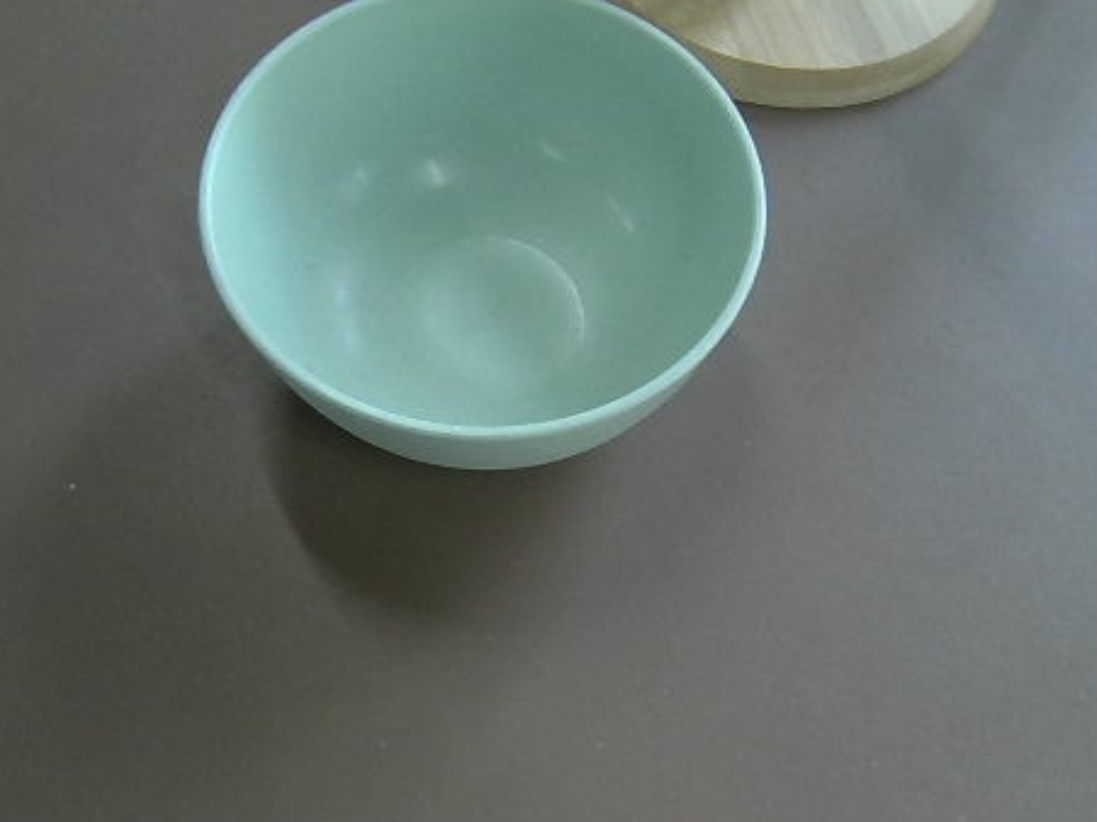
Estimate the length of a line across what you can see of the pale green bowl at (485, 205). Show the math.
Actual size ≈ 13.0 cm
Opposite edges: (203, 232), (762, 232)
Size in pixels = 762 - 203 = 559 px
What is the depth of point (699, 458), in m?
0.308
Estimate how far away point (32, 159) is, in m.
0.333
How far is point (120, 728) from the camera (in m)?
0.275
